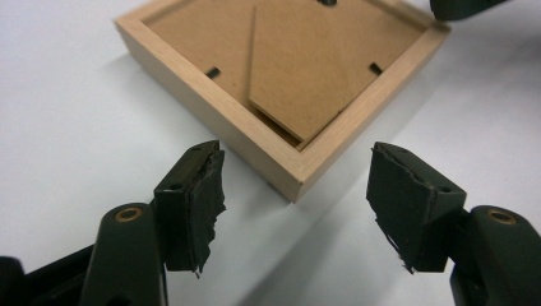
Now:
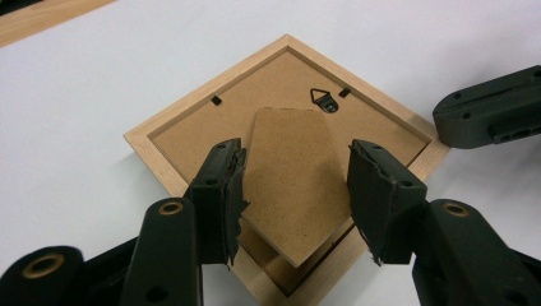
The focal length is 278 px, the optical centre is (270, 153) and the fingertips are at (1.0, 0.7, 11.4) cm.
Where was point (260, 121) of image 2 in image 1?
[261, 14]
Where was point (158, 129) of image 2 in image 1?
[151, 16]
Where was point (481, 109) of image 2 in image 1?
out of view
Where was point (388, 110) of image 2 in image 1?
[384, 3]
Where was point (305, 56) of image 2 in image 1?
out of view
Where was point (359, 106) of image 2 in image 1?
[357, 1]
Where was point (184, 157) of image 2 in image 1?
[182, 42]
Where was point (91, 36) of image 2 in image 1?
out of view
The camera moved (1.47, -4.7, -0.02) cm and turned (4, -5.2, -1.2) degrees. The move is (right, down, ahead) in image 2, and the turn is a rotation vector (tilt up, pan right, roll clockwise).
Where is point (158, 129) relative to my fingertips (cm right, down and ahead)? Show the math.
Match in image 1: (151, 16)
Lens distortion: small
Corrected for the turn = (151, 16) rotated by (-4, 5.2, 1.2) degrees = (185, 41)
Shift in y = 41 - 129 = -88 px
Pixels from centre = 41 - 153 = -112 px
Depth = (focal length * move down - pixels from centre * move ahead) / shift = (278 * (-4.7) - (-112) * (-0.02)) / (-88) = (-1306.6 - 2.24) / (-88) = -1308.84 / (-88) = 14.9 cm
Right of the camera = (x - centre x) * depth / focal length = (158 - 270) * 14.9 / 278 = -6.0 cm
Down from the camera = (y - centre y) * depth / focal length = (129 - 153) * 14.9 / 278 = -1.3 cm
Offset = (right, down, depth) - fingertips = (-6.0, -1.3, 14.9) - (1.0, 0.7, 11.4) = (-7.0, -2.0, 3.5) cm
Between the fingers? no
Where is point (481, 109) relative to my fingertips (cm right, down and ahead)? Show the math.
Match in image 1: out of view, so can't triangulate
Depth by eye: about 11.2 cm
Right of the camera = (x - centre x) * depth / focal length = (481 - 270) * 11.2 / 278 = 8.5 cm
Down from the camera = (y - centre y) * depth / focal length = (109 - 153) * 11.2 / 278 = -1.8 cm
Offset = (right, down, depth) - fingertips = (8.5, -1.8, 11.2) - (1.0, 0.7, 11.4) = (7.5, -2.5, -0.2) cm
Between the fingers? no
